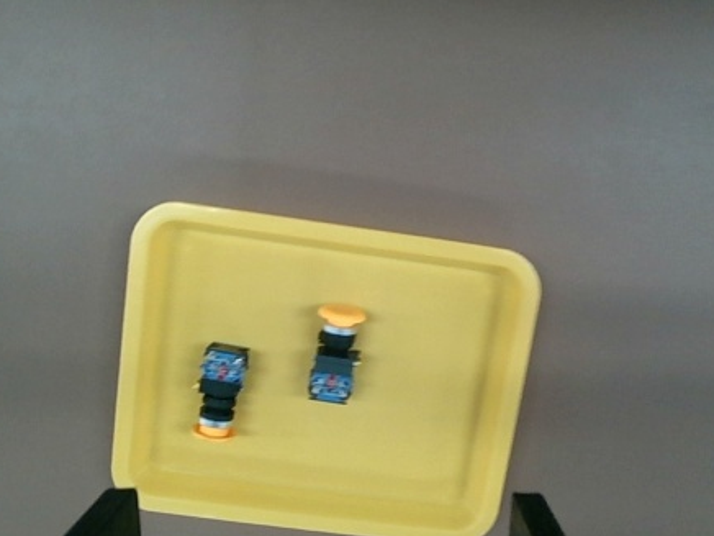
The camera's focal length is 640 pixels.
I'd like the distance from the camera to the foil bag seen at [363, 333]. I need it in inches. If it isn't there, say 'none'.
none
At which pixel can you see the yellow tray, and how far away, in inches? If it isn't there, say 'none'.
[339, 512], 21.9 in
